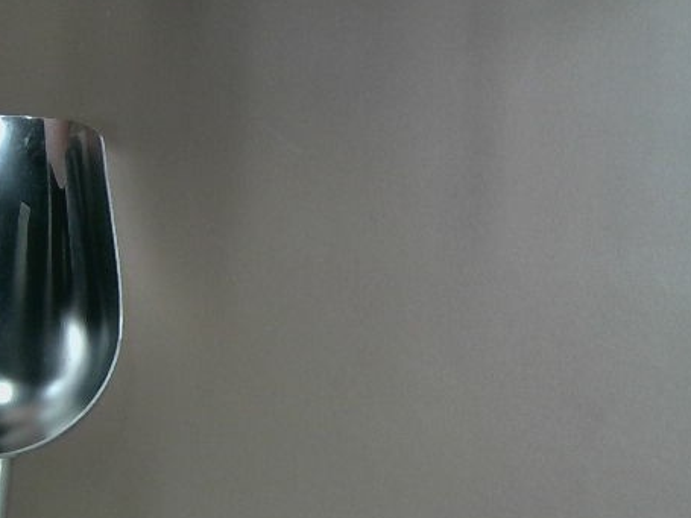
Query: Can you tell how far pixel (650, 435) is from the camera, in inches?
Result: 13.4 inches.
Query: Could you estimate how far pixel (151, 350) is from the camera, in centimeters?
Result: Pixel (151, 350) sits about 31.5 centimeters away.
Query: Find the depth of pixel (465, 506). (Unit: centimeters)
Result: It's 32.6 centimeters away.
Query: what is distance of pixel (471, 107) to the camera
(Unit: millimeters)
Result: 341 millimeters or so.
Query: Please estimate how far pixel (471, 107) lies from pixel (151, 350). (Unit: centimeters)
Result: I'd say 18.9 centimeters.
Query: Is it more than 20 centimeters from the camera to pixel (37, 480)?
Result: yes
